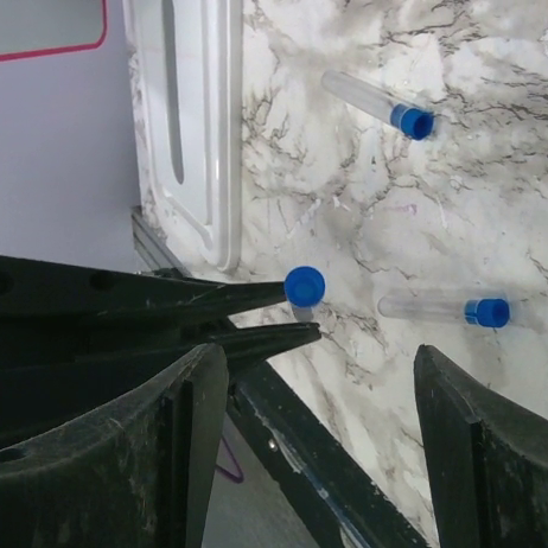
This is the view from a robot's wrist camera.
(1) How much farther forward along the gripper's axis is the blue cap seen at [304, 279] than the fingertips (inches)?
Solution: Around 1.0 in to go.
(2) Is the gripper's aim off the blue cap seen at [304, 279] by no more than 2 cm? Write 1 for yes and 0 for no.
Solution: 1
